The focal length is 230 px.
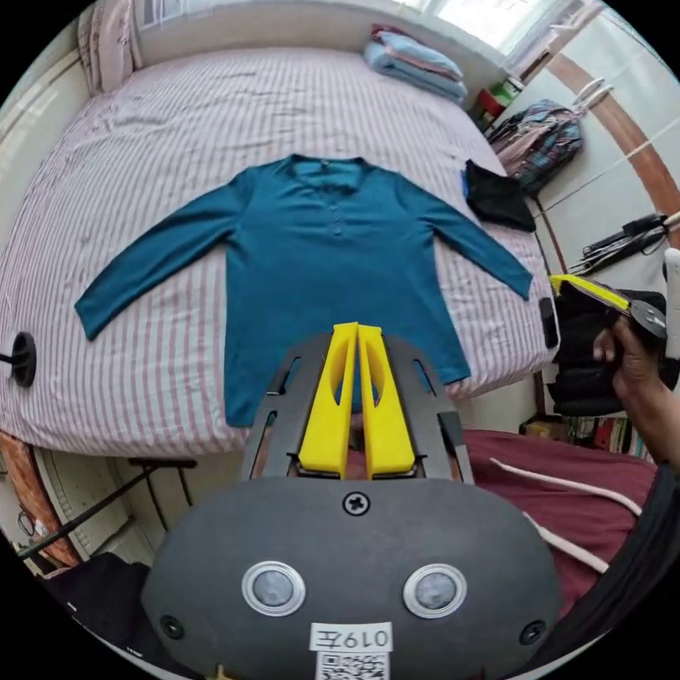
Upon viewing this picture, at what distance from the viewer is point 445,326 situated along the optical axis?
0.525m

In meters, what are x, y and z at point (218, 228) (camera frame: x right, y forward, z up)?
(-0.281, 0.446, 0.250)

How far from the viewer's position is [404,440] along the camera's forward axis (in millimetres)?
68

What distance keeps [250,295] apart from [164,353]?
0.746 feet

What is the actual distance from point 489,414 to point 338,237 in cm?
137.0

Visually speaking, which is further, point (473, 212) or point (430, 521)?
point (473, 212)

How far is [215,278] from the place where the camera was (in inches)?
17.53

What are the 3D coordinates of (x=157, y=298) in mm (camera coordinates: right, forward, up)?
(-407, 412, 85)

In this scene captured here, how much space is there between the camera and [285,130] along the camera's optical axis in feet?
1.720

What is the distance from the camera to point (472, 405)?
119.4cm

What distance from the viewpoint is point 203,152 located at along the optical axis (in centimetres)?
46.2

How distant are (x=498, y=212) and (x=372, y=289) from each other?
597 mm

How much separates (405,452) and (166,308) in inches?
21.42

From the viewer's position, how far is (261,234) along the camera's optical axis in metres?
0.468

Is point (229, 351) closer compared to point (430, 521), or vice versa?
point (430, 521)

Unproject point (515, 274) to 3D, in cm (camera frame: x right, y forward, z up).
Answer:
(58.7, 61.2, 21.1)

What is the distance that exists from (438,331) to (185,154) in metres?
0.883

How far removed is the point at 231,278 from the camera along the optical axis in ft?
1.465

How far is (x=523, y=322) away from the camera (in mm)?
604

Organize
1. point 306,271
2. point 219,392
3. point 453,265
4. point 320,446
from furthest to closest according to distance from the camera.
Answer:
point 453,265 → point 306,271 → point 219,392 → point 320,446

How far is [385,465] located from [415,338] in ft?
1.560

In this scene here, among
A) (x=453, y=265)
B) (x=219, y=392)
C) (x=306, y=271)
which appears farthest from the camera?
(x=453, y=265)
